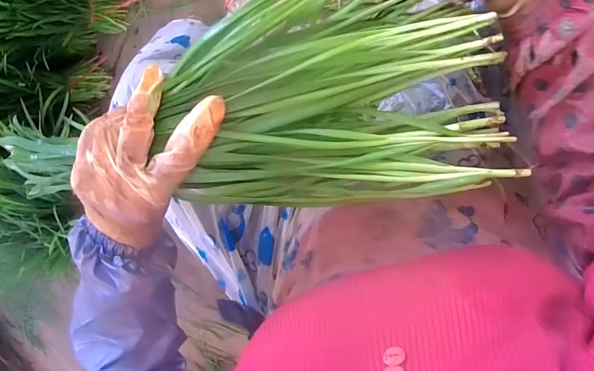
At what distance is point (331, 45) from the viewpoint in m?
0.23

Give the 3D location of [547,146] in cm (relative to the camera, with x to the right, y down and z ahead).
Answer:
(18.2, -2.2, 24.4)

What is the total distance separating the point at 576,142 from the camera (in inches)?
8.79

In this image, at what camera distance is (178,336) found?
0.36 m

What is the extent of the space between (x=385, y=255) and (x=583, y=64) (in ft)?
0.68

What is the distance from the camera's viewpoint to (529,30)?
8.53 inches

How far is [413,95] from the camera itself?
378 mm

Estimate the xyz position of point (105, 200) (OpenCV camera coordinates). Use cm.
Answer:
(-13.4, 1.6, 25.2)

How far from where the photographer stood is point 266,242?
0.43m

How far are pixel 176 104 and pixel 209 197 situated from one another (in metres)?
0.07

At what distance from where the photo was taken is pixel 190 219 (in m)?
0.43

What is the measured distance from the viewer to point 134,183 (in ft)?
0.82

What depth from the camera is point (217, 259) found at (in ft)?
1.46

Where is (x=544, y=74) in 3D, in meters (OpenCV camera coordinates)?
(0.175, -0.073, 0.230)
